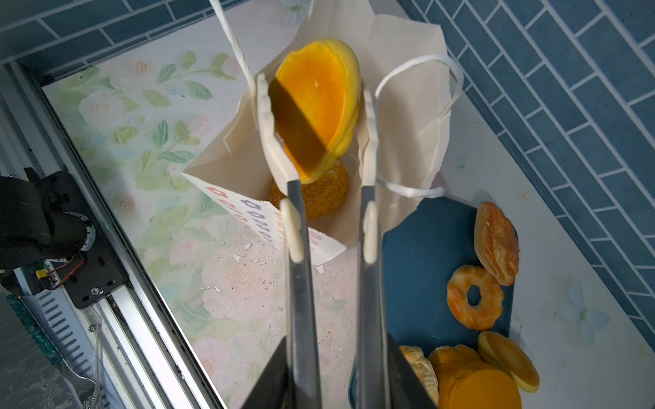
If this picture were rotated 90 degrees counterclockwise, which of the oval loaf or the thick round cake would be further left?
the thick round cake

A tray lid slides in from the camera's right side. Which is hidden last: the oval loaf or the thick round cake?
the thick round cake

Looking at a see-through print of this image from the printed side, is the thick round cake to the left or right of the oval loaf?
left

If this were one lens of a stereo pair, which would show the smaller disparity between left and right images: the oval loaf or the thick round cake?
the oval loaf

